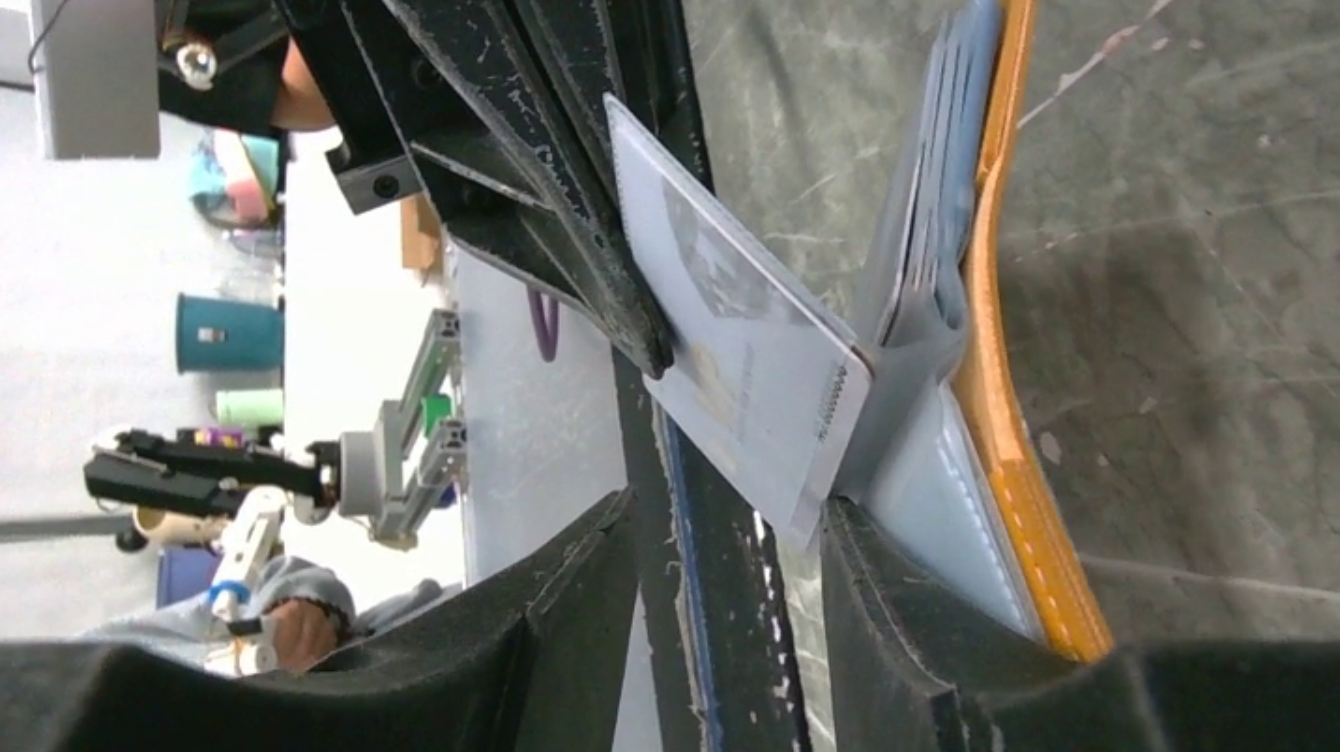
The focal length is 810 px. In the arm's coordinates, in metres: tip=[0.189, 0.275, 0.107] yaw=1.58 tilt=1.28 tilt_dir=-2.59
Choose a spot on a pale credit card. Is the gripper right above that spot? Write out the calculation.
Pale credit card: at (762, 391)
Where the gripper would land: (778, 508)
Offset right in the image ~ 0.016 m
Offset up in the image ~ 0.021 m
Image right, in the arm's axes = (cos(yaw), sin(yaw)) = (cos(1.58), sin(1.58)) = (-0.009, 1.000)
Image up, in the arm's axes = (-sin(yaw), cos(yaw)) = (-1.000, -0.009)
Move = offset right * image right + offset up * image up = 0.016 * (-0.009, 1.000) + 0.021 * (-1.000, -0.009) = (-0.021, 0.016) m
Goal = tip + move = (0.189, 0.275) + (-0.021, 0.016) = (0.168, 0.291) m
Distance to move = sqrt((-0.021)**2 + 0.016**2) = 0.026 m
Lined up (within 0.02 m)? 0.026 >= 0.02, so no
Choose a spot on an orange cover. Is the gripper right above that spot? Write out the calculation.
Orange cover: at (983, 384)
Where the gripper would land: (778, 508)
Offset right in the image ~ 0.052 m
Offset up in the image ~ 0.019 m
Image right, in the arm's axes = (cos(yaw), sin(yaw)) = (cos(1.58), sin(1.58)) = (-0.009, 1.000)
Image up, in the arm's axes = (-sin(yaw), cos(yaw)) = (-1.000, -0.009)
Move = offset right * image right + offset up * image up = 0.052 * (-0.009, 1.000) + 0.019 * (-1.000, -0.009) = (-0.019, 0.052) m
Goal = tip + move = (0.189, 0.275) + (-0.019, 0.052) = (0.170, 0.327) m
Distance to move = sqrt((-0.019)**2 + 0.052**2) = 0.055 m
Lined up (within 0.02 m)? 0.055 >= 0.02, so no
